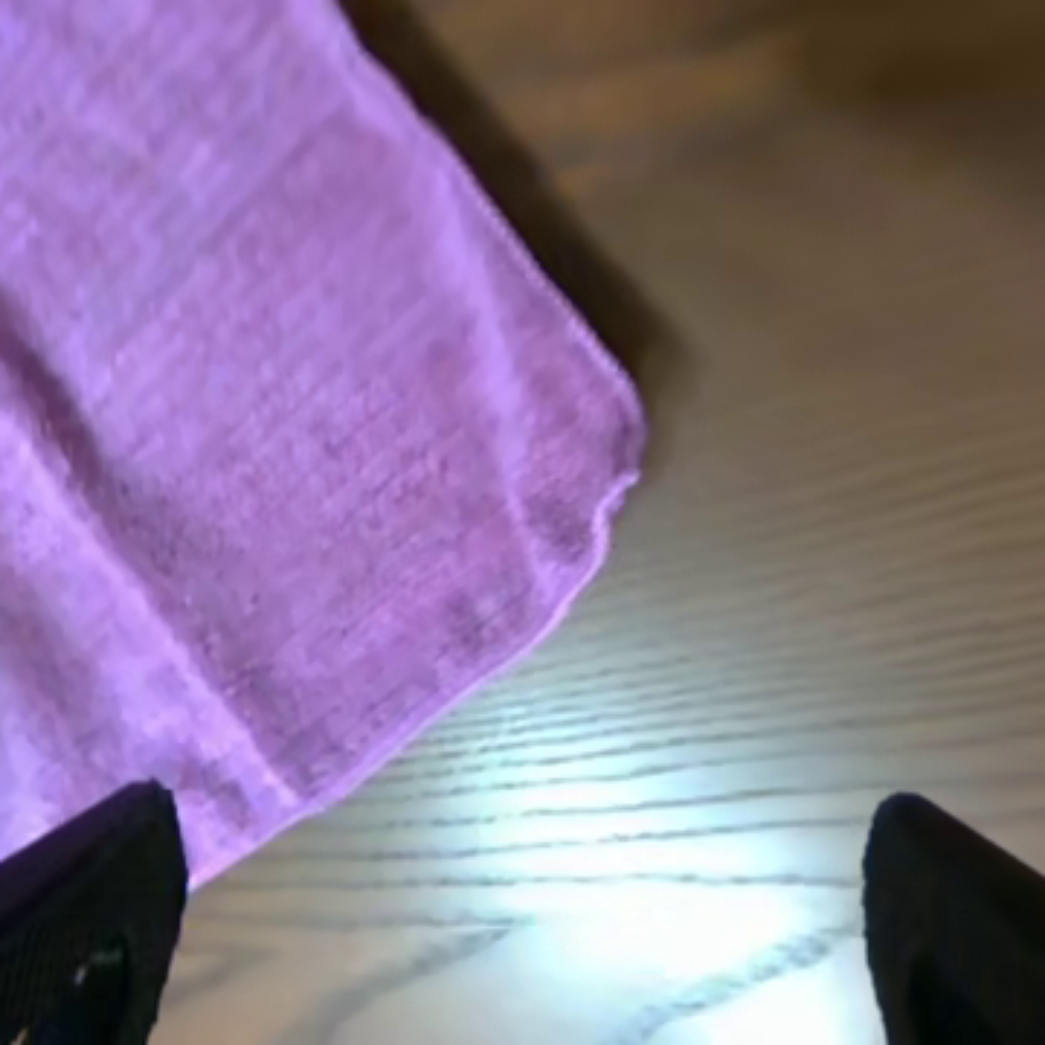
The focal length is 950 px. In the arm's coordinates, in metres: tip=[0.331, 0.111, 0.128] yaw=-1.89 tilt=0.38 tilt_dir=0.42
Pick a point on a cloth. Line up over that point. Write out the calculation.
Cloth: at (123, 422)
Going straight down, the gripper lands at: (669, 581)
Error right in the image: about -0.149 m
Error up in the image: about 0.035 m
Image right, in the arm's axes = (cos(yaw), sin(yaw)) = (cos(-1.89), sin(-1.89)) = (-0.314, -0.949)
Image up, in the arm's axes = (-sin(yaw), cos(yaw)) = (0.949, -0.314)
Move = error right * image right + error up * image up = -0.149 * (-0.314, -0.949) + 0.035 * (0.949, -0.314) = (0.080, 0.130) m
Goal = tip + move = (0.331, 0.111) + (0.080, 0.130) = (0.411, 0.241) m
Distance to move = sqrt(0.080^2 + 0.130^2) = 0.153 m
Lined up before the move (within 0.02 m)? 0.153 >= 0.02, so no
